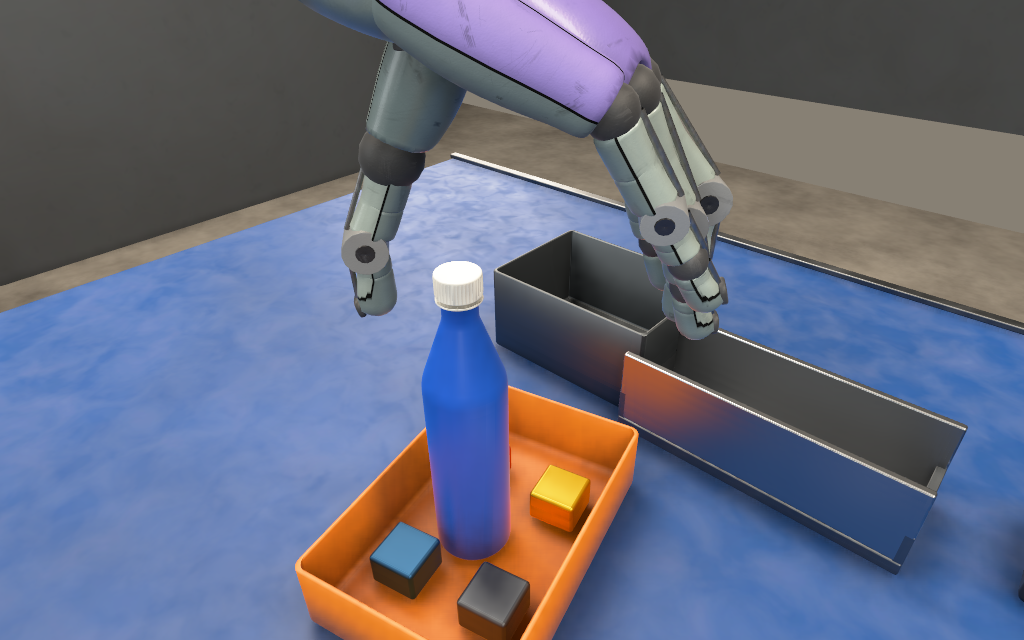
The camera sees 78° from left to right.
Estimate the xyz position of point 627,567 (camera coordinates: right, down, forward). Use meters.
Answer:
(0.082, 0.176, 0.450)

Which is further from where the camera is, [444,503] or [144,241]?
[144,241]

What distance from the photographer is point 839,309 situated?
2.413 ft

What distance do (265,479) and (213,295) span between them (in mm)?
344

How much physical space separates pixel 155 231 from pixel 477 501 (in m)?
2.89

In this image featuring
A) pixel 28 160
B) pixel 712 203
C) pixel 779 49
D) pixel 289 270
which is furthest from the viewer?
pixel 779 49

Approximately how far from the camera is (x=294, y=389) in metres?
0.62

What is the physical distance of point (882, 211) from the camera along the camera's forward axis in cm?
294.9

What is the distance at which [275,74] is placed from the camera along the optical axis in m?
2.95

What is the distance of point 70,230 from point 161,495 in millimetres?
2586

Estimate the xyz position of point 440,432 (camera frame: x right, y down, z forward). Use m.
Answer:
(-0.044, 0.069, 0.388)

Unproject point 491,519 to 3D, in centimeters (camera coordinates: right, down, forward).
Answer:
(-1.4, 13.6, 43.1)

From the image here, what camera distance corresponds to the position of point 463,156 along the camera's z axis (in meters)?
1.19

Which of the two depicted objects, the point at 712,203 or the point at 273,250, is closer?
the point at 712,203

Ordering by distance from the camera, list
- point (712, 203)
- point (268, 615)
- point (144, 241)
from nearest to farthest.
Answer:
point (712, 203), point (268, 615), point (144, 241)

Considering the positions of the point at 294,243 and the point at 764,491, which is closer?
the point at 764,491

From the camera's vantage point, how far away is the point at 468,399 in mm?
371

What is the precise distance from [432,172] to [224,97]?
2149 millimetres

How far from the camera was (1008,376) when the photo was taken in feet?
2.06

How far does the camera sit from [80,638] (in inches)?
16.17

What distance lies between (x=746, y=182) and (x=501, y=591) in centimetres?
325.1

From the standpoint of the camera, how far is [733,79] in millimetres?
4944

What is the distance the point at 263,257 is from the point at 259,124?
242.4 centimetres
